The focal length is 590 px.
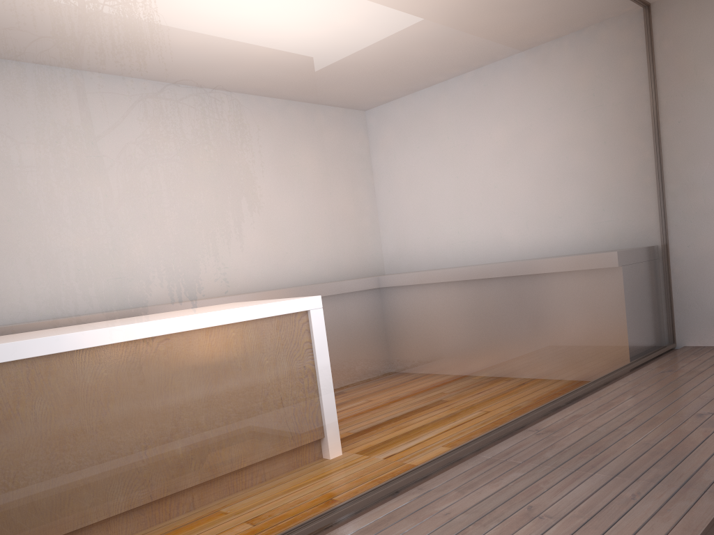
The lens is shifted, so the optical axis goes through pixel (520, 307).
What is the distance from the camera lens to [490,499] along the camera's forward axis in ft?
6.64

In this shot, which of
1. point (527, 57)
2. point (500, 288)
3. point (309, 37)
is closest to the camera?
point (309, 37)

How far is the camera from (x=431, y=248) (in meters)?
2.41

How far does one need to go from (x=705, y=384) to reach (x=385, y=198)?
6.52ft

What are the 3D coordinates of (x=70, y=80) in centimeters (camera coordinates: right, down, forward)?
(-113, -56, 145)

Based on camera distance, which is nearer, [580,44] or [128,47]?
[128,47]

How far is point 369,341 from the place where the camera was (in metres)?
2.15

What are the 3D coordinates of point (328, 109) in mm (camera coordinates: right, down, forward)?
(-684, -688, 2035)

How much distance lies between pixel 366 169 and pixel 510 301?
97 centimetres

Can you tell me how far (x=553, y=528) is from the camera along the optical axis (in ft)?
5.79

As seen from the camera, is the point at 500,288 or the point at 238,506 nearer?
the point at 238,506

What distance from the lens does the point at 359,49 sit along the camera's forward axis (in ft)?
7.03

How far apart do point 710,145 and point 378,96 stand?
8.50ft

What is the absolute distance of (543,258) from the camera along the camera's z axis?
3.04 metres

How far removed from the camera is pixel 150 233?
158cm

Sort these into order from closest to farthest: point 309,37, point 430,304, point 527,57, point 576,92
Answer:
point 309,37
point 430,304
point 527,57
point 576,92

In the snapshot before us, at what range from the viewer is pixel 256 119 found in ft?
5.99

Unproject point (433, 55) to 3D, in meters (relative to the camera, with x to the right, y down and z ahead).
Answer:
(-0.39, -1.05, 2.44)

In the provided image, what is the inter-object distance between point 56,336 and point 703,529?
5.75 feet

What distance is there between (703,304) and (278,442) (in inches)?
124

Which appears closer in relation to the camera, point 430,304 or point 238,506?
point 238,506

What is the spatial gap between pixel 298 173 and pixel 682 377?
94.0 inches

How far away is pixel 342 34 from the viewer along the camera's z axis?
6.84ft
